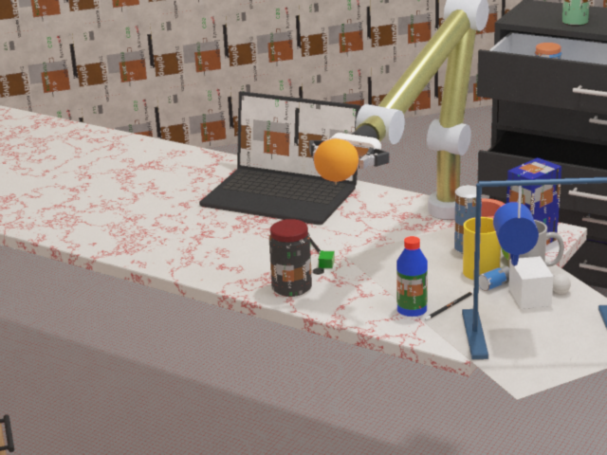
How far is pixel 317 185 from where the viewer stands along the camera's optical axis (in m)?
2.806

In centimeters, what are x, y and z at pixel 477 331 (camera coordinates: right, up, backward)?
(31.3, -18.7, -221.0)

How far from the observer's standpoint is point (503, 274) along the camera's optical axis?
7.756ft

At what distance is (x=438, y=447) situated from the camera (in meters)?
3.100

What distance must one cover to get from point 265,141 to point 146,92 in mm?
1986

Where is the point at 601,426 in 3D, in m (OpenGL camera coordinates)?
(0.767, -0.511, -3.156)

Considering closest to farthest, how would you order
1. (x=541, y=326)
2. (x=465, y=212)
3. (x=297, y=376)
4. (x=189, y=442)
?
(x=541, y=326) → (x=465, y=212) → (x=189, y=442) → (x=297, y=376)

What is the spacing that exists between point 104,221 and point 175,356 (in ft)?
2.996

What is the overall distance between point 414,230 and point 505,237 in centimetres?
49.6

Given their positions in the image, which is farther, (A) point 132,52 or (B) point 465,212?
(A) point 132,52

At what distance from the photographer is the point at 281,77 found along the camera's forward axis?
4897 mm

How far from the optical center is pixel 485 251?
2.370m

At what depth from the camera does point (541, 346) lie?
2179mm

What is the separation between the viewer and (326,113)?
9.140ft

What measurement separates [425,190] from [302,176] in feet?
5.575

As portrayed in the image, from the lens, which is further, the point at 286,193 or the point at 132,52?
the point at 132,52

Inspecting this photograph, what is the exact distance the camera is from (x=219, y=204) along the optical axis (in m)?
2.737
